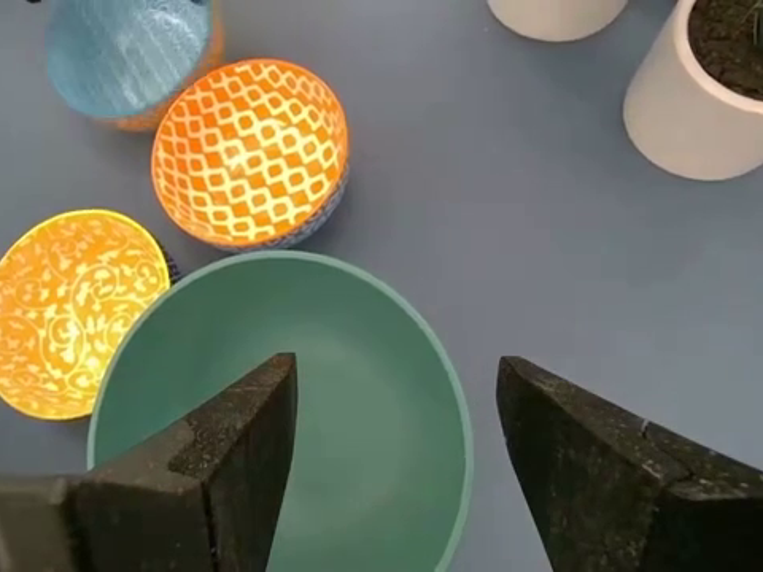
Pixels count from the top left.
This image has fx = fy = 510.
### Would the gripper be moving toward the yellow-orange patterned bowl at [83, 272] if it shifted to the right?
no

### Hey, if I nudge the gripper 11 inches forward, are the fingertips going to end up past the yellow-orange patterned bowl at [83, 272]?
yes

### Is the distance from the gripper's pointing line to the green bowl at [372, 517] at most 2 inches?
no

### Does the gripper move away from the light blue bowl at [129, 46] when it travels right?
yes

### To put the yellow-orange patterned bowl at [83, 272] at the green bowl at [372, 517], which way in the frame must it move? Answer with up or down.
down

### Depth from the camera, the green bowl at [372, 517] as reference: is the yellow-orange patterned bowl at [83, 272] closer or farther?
farther

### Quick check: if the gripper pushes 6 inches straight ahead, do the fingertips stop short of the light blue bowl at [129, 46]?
yes

